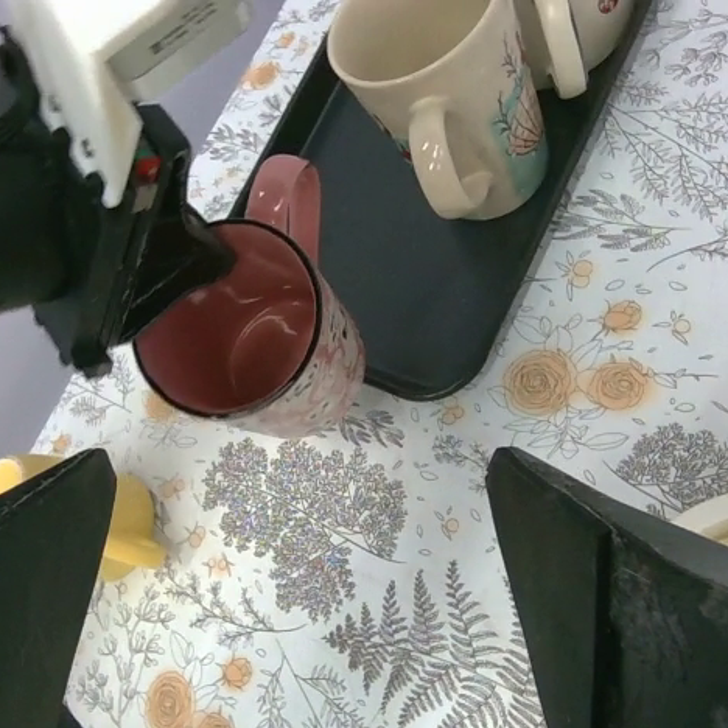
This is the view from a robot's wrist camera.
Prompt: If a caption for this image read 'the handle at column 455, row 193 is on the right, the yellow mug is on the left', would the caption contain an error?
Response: no

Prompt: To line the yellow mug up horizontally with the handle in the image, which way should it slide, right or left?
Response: right

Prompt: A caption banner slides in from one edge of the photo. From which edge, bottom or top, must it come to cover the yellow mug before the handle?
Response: bottom

